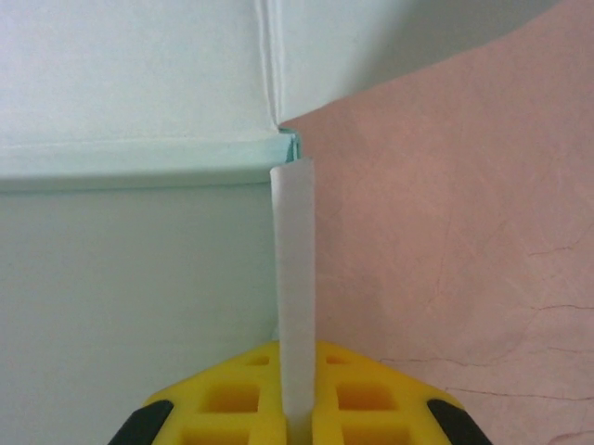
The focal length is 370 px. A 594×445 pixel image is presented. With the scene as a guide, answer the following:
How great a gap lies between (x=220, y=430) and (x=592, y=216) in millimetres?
112

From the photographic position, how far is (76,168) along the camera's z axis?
0.317 feet

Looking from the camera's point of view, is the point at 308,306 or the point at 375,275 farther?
the point at 375,275

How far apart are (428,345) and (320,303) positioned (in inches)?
1.31

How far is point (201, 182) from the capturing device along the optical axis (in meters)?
0.098

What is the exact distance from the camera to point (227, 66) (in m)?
0.097

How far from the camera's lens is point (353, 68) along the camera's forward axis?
0.324ft

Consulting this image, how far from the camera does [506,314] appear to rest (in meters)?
0.103

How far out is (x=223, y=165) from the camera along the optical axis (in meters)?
0.098

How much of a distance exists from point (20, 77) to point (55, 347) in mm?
75

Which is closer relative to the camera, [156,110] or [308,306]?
[308,306]

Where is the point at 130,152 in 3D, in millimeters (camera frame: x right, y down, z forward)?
(-43, -19, 97)

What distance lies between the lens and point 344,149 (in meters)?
0.101

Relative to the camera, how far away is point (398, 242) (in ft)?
0.335

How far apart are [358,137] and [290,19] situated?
1.45 inches

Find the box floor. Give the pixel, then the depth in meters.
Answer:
(130, 306), 0.102 meters

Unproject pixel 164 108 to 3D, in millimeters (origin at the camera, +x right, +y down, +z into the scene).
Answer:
(-34, -31, 97)
